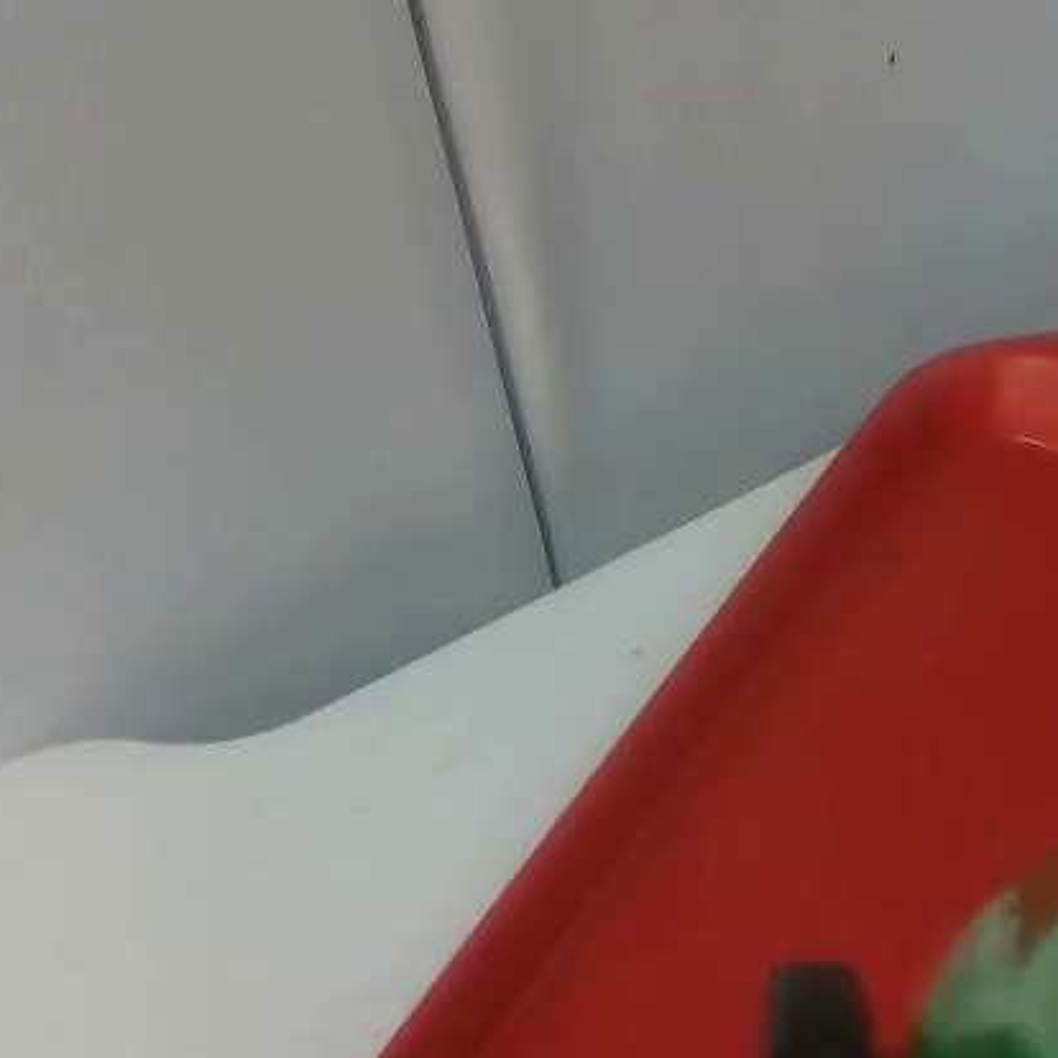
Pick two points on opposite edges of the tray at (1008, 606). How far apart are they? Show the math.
Real size ≈ 7.8 cm
Edge pixels: (663, 688), (965, 920)
Apparent size = sqrt((965 - 663)^2 + (920 - 688)^2) = 381 px
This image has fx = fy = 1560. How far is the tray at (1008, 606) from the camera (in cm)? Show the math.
Depth = focal length * real size / apparent size = 1560 * 7.8 / 381 = 31.9 cm
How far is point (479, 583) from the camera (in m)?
0.404
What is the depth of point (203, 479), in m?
0.343
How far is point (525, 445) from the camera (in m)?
0.387
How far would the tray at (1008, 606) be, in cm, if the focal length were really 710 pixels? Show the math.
Depth = focal length * real size / apparent size = 710 * 7.8 / 381 = 14.5 cm
